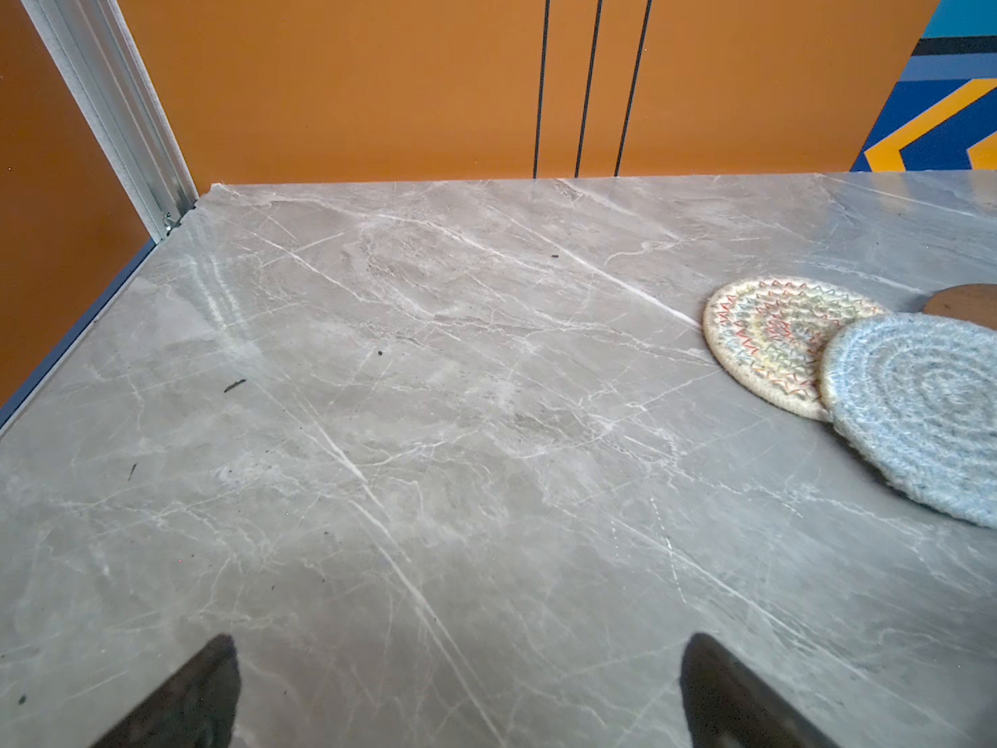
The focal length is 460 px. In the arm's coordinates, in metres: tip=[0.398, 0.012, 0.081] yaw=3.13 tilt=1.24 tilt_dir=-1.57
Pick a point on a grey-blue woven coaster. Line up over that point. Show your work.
Grey-blue woven coaster: at (970, 424)
Going straight down, the gripper lands at: (463, 738)
Offset right in the image ≈ 0.217 m
Offset up in the image ≈ 0.097 m
Image right, in the arm's axes = (cos(yaw), sin(yaw)) = (cos(3.13), sin(3.13)) = (-1.000, 0.012)
Image up, in the arm's axes = (-sin(yaw), cos(yaw)) = (-0.012, -1.000)
Move = offset right × image right + offset up × image up = 0.217 × (-1.000, 0.012) + 0.097 × (-0.012, -1.000) = (-0.218, -0.094) m
New position = tip + move = (0.398, 0.012) + (-0.218, -0.094) = (0.180, -0.082) m
Distance to move = √((-0.218)² + (-0.094)²) = 0.237 m
Lined up already (within 0.02 m)? 0.237 ≥ 0.02, so no
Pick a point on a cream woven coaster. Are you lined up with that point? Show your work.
Cream woven coaster: at (772, 339)
Going straight down, the gripper lands at: (463, 738)
Offset right in the image ≈ 0.166 m
Offset up in the image ≈ 0.159 m
Image right, in the arm's axes = (cos(yaw), sin(yaw)) = (cos(3.13), sin(3.13)) = (-1.000, 0.012)
Image up, in the arm's axes = (-sin(yaw), cos(yaw)) = (-0.012, -1.000)
Move = offset right × image right + offset up × image up = 0.166 × (-1.000, 0.012) + 0.159 × (-0.012, -1.000) = (-0.168, -0.157) m
New position = tip + move = (0.398, 0.012) + (-0.168, -0.157) = (0.230, -0.145) m
Distance to move = √((-0.168)² + (-0.157)²) = 0.230 m
Lined up (within 0.02 m)? 0.230 ≥ 0.02, so no
